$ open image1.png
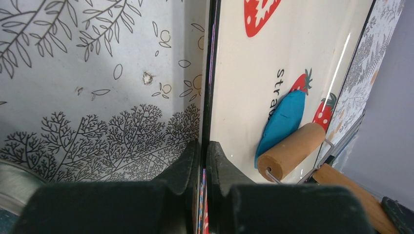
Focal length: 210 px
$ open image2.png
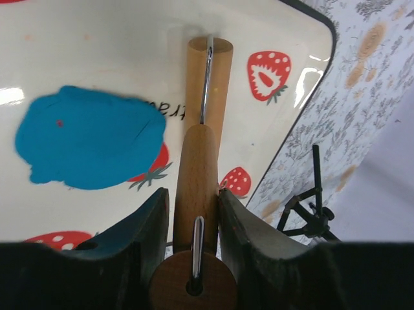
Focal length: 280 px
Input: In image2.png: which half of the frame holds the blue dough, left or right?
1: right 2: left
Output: 2
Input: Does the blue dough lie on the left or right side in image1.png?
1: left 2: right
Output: 2
